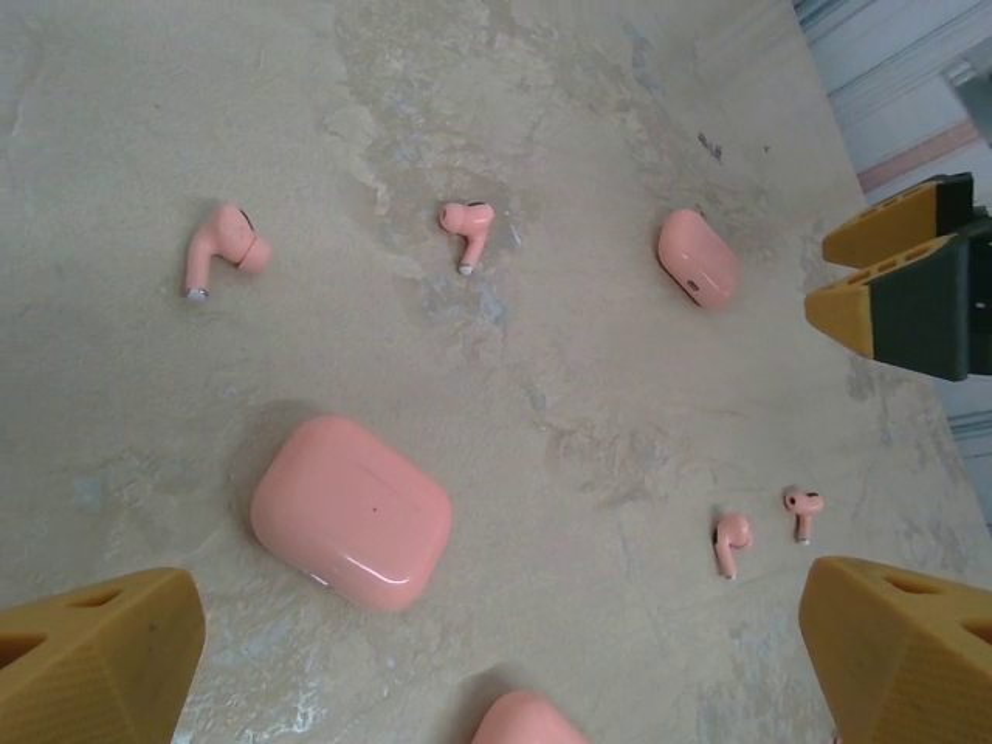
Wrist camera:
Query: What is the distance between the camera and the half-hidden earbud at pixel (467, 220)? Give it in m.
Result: The estimated depth of the half-hidden earbud at pixel (467, 220) from the camera is 0.251 m.
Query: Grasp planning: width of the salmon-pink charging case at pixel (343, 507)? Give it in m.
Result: A grasp on the salmon-pink charging case at pixel (343, 507) requires a jaw opening of about 0.058 m.
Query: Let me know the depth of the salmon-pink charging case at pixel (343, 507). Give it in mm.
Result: The salmon-pink charging case at pixel (343, 507) lies at roughly 174 mm from the camera.
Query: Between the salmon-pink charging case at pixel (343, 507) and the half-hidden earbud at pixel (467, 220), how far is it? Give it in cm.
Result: The vector from the half-hidden earbud at pixel (467, 220) to the salmon-pink charging case at pixel (343, 507) has a length of 13.2 cm.
